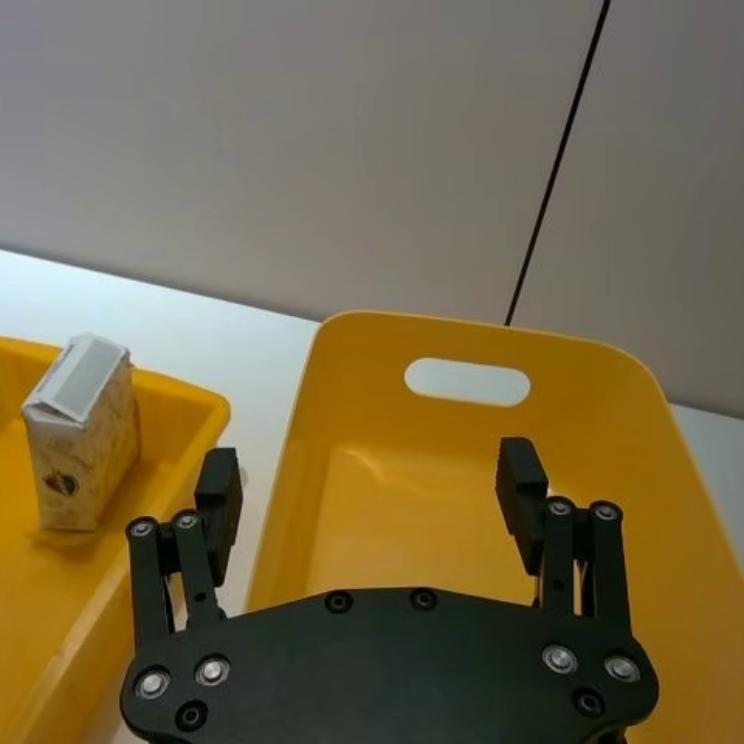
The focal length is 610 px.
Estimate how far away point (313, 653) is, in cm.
10.7
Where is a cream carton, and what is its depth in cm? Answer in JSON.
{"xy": [82, 434], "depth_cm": 30.7}
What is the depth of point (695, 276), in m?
0.43
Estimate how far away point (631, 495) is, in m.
0.35
